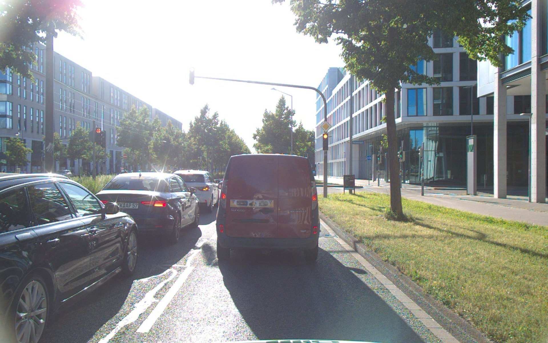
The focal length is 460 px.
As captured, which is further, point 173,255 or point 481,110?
point 481,110

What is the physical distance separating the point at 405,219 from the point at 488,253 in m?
5.41

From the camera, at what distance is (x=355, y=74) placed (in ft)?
46.9

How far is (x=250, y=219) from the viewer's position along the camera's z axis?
24.4 feet

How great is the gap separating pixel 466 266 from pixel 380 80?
754cm

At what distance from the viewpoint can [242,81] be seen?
2344 centimetres

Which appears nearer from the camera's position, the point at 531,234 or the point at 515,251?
the point at 515,251

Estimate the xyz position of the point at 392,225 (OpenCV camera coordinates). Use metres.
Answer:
(2.97, 1.39, 11.96)

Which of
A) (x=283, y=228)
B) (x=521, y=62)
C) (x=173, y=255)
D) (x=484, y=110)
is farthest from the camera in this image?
(x=484, y=110)

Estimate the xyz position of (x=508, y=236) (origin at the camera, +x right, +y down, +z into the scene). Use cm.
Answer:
(514, 144, 1030)

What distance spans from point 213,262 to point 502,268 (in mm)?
4490

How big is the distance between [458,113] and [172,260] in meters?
46.3

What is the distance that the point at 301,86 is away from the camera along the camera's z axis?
77.4 ft

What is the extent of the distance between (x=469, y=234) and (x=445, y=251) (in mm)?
2622

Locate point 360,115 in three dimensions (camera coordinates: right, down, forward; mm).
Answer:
(12690, -7848, 70929)

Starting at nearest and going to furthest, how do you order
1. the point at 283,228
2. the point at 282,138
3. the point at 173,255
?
the point at 283,228, the point at 173,255, the point at 282,138

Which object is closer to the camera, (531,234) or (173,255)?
(173,255)

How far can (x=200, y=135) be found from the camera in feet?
226

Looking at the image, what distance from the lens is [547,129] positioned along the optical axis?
1065 inches

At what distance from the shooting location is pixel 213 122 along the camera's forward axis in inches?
2673

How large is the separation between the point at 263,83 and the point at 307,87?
2.28m

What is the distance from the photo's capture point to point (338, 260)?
8.08 m

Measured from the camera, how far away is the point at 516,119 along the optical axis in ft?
156
